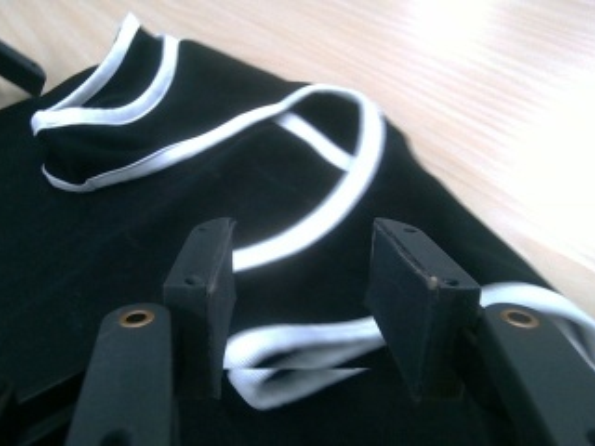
Quick one: depth of the folded white strap at pixel [290, 357]? Tell me briefly.
Estimated at 150 millimetres.

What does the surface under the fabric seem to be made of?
It seems to be made of light wood or a wood-look laminate.

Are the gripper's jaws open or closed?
The gripper's jaws are open, with a gap between them.

How much distance lies between the folded white strap at pixel [290, 357] and the spot at [534, 314], point to point? Tell me briefly.
Best guess: 95 millimetres.

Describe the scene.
A black piece of fabric with white trim, which looks like a garment, lies loosely on a light surface with a wood-like grain. Two dark gripper fingers reach in from the bottom of the view, above the fabric. Bright light reflects off the surface at the upper right.

How far away from the viewer does the spot at [97, 292] sit? Tell me briefly.
The depth is 170 millimetres.

Let me check the distance from the spot at [365, 28] to the spot at [584, 220]. Tell me briefly.
The distance is about 190 millimetres.

